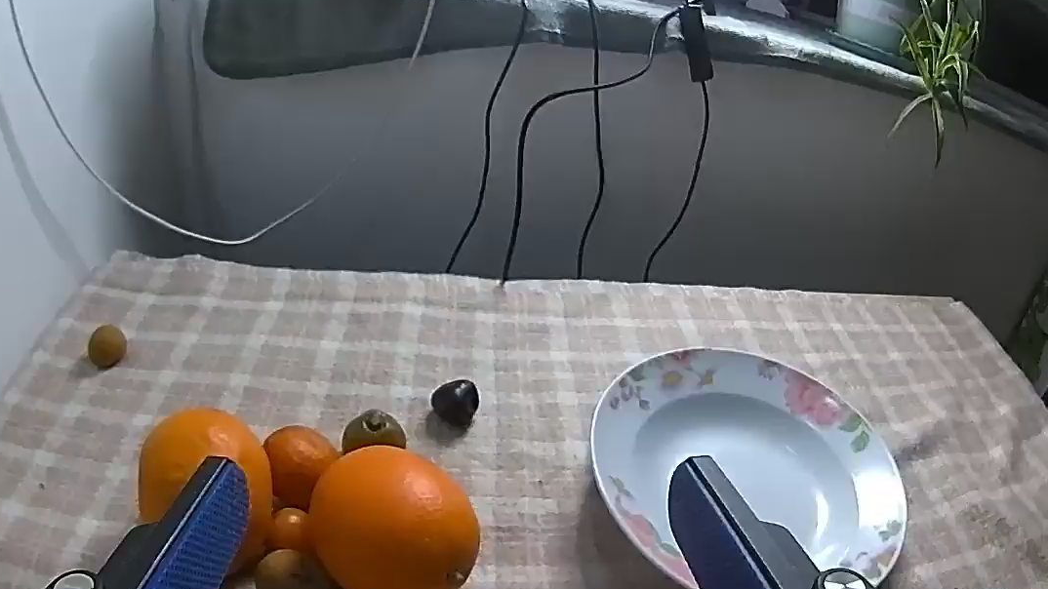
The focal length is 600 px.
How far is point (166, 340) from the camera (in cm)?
36.1
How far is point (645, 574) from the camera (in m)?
0.25
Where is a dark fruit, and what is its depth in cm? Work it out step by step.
Pixel: (370, 428)
Edges: (344, 433), (402, 427)
Apparent span = sqrt((402 - 344)**2 + (433 - 427)**2) = 58 px
Physical span ~ 2.9 cm
Distance = focal length * physical span / apparent span = 600 * 2.9 / 58 = 30.0 cm
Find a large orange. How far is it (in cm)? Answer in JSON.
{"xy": [391, 526], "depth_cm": 20.8}
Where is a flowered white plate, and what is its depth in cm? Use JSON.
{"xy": [809, 463], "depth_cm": 29.0}
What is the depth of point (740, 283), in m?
0.61
